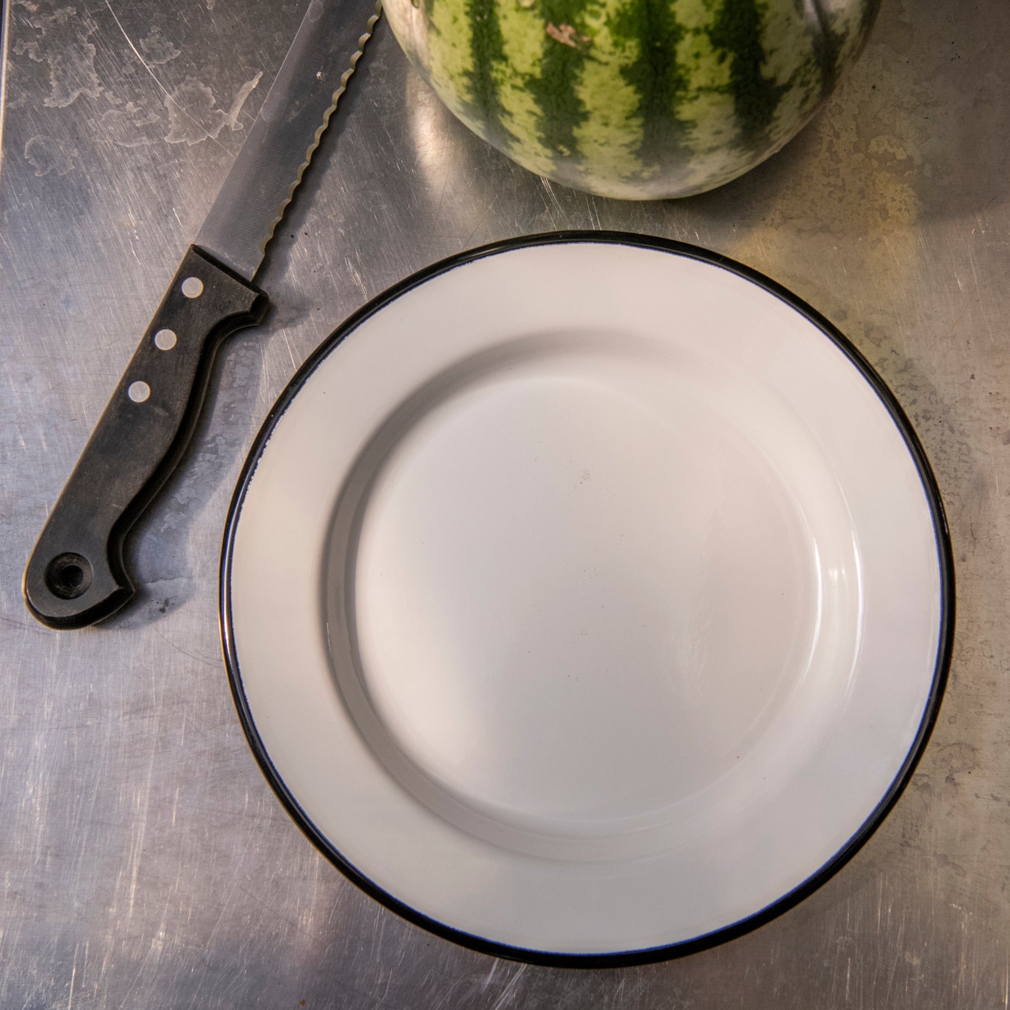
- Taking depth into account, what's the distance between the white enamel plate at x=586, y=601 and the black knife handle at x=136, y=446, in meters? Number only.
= 0.170
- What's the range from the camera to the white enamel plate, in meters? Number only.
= 0.325
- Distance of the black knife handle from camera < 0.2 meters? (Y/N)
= N
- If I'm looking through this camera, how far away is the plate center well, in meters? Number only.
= 0.325
